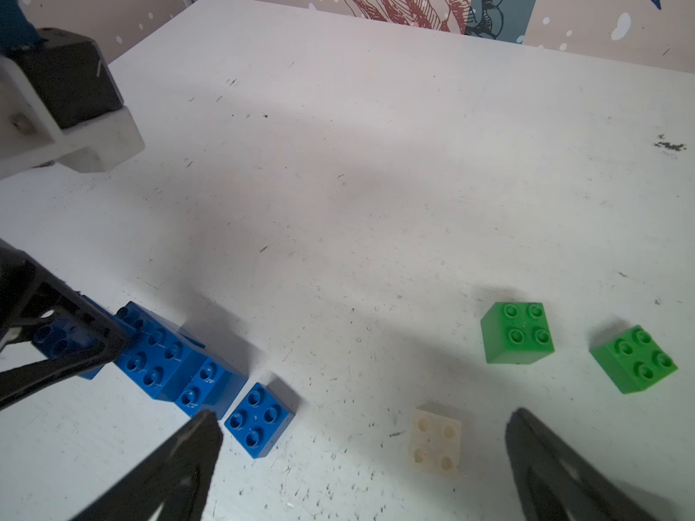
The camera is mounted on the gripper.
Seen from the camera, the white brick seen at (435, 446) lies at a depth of 18.0 cm.
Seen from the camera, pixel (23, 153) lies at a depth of 11.4 cm.
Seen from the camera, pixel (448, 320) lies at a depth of 23.6 cm.
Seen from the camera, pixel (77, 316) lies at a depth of 14.4 cm.
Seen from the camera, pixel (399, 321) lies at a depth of 24.1 cm.
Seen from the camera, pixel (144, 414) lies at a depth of 23.2 cm.
